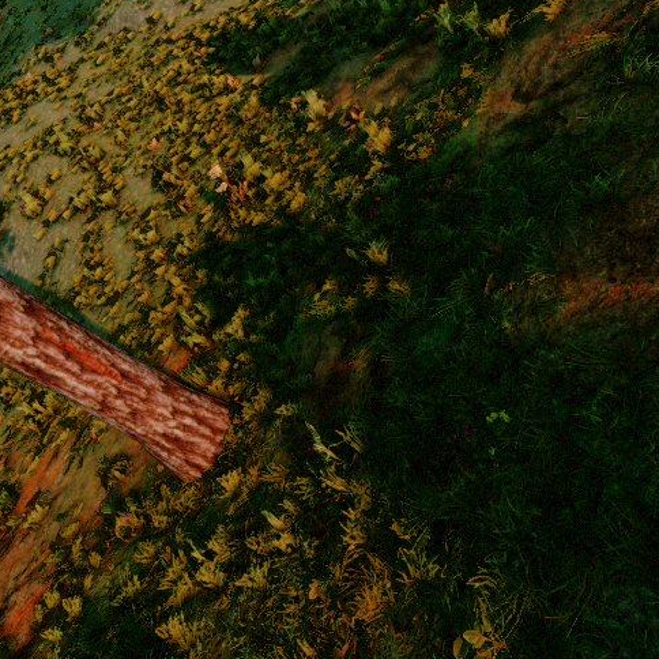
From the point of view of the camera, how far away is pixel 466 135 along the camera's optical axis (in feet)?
12.7

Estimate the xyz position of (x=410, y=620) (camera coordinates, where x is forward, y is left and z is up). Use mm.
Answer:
(2458, -401, -1489)

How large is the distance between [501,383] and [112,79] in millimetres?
13862

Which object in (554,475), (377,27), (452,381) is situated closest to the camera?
(554,475)

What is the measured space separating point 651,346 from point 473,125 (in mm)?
2572

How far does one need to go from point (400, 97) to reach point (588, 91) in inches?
113

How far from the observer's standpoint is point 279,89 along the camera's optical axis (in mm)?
8516

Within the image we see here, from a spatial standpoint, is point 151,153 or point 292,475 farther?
point 151,153

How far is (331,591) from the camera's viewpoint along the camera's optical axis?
2.84 m

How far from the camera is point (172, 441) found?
4.25 m

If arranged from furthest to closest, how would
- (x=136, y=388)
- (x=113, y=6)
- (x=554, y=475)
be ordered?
(x=113, y=6)
(x=136, y=388)
(x=554, y=475)

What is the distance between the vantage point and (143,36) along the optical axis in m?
12.5

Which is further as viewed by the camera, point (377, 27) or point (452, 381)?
point (377, 27)

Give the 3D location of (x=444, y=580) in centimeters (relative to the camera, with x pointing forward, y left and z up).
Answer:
(240, -57, -126)

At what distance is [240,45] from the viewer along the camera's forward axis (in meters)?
10.8

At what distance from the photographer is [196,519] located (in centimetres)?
413

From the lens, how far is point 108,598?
13.4 ft

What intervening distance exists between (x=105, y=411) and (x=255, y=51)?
9.61 m

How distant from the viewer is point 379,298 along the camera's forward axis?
371 cm

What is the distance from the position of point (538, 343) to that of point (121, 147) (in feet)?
35.0

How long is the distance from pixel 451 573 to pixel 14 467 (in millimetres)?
7204

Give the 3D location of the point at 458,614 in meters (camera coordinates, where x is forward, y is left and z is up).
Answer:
(2.27, -0.59, -1.34)

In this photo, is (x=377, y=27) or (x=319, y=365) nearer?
(x=319, y=365)
